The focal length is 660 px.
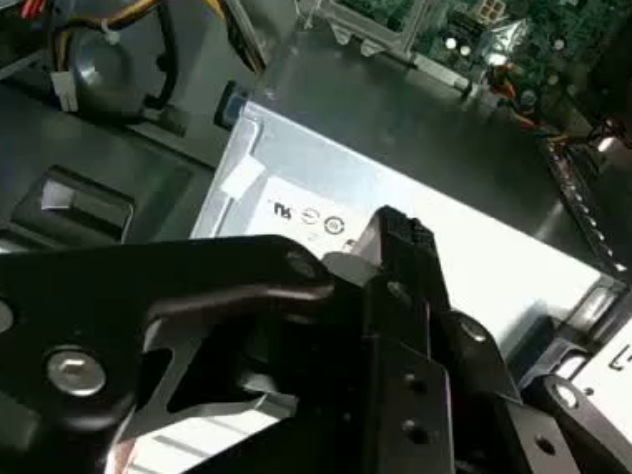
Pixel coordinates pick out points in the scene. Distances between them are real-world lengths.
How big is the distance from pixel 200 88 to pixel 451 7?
13.3 centimetres

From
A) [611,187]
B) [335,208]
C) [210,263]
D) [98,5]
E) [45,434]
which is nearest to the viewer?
[45,434]

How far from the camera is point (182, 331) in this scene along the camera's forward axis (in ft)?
0.309

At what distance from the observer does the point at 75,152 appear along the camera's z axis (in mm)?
317

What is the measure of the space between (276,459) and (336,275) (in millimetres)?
50

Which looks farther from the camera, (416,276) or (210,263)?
(416,276)

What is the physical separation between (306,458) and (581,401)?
2.34 inches

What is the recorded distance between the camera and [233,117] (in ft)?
1.177

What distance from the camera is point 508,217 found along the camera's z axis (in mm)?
216

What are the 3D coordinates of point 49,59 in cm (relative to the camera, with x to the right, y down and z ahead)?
(-13.1, -8.7, 34.2)

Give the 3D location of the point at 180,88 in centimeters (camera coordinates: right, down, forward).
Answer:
(-7.0, -7.6, 35.5)

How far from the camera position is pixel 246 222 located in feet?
0.714

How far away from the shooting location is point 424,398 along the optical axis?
8.8 centimetres

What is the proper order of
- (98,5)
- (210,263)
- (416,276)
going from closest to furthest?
(210,263)
(416,276)
(98,5)

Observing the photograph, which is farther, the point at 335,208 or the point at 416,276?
the point at 335,208

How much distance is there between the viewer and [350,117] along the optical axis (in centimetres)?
22.8

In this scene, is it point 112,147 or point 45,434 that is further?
point 112,147

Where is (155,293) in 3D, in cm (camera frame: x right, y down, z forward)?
(-2.2, 0.8, 9.1)

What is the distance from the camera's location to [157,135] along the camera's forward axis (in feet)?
1.206

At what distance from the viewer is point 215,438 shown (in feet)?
1.597

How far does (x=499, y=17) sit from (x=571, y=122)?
0.060 m

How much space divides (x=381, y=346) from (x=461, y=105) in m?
0.237

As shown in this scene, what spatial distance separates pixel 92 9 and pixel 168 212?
11.0 centimetres
